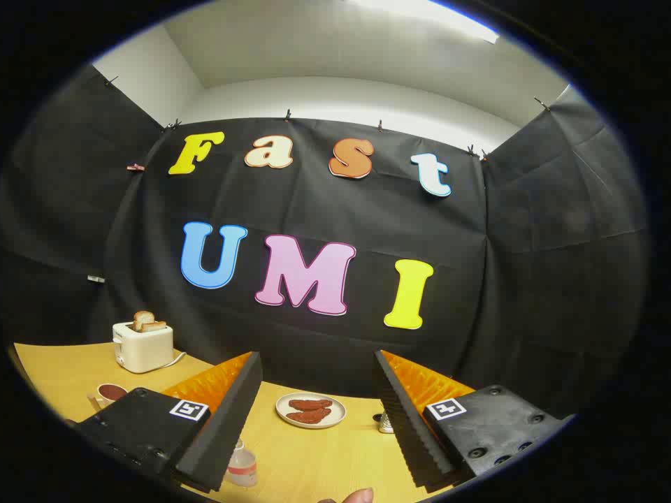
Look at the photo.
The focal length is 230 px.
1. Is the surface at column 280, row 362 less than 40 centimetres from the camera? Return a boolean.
false
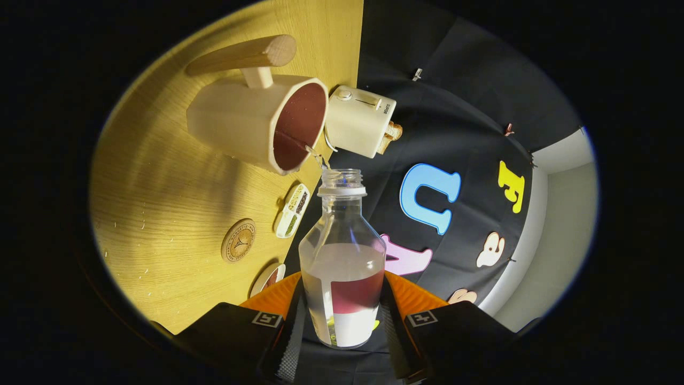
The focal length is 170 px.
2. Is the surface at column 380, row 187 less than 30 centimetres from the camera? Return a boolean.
false
